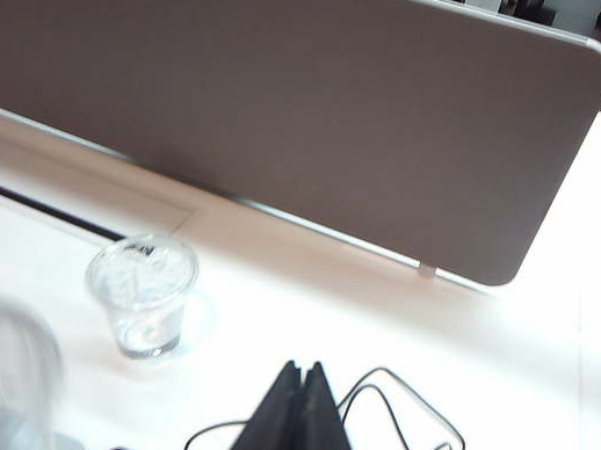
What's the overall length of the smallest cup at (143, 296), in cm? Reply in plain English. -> About 11.9 cm.
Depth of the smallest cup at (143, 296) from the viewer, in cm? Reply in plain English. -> It's roughly 46.4 cm from the lens.
